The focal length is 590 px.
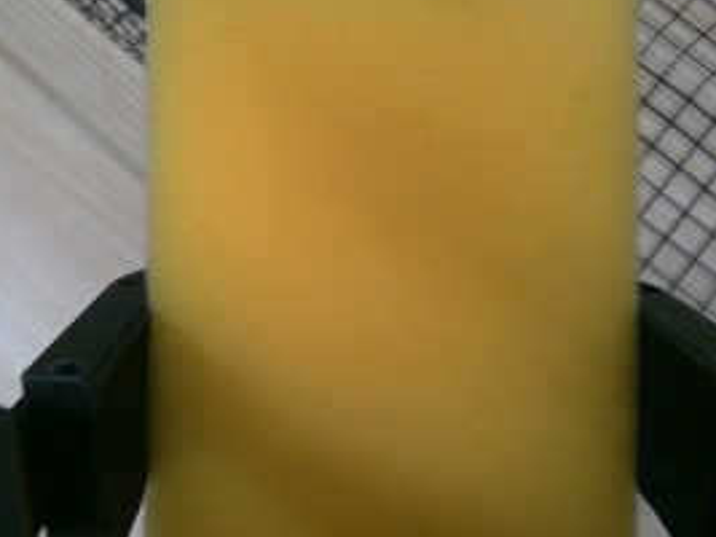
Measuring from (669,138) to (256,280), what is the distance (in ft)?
0.697

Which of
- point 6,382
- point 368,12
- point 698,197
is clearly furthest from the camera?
point 698,197

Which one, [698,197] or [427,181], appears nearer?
[427,181]

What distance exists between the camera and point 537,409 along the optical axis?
0.076m

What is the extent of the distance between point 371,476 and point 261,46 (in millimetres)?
56

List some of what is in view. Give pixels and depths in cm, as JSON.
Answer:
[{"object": "sponge", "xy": [392, 269], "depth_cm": 7.3}]

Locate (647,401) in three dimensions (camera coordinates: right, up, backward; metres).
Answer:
(0.038, -0.018, -0.080)

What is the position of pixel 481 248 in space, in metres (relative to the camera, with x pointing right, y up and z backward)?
(0.015, 0.003, -0.074)

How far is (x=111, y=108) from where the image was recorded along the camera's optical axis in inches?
8.73

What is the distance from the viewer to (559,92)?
7.2 centimetres

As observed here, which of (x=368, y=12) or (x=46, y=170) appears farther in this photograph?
(x=46, y=170)

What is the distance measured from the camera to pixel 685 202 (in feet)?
0.747

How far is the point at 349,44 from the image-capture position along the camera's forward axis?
2.76 inches

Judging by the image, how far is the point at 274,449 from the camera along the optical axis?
7.5 centimetres

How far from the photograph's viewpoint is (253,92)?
2.77 inches

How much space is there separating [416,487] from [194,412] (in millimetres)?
30

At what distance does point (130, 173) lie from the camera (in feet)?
0.717

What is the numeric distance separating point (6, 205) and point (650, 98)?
252mm
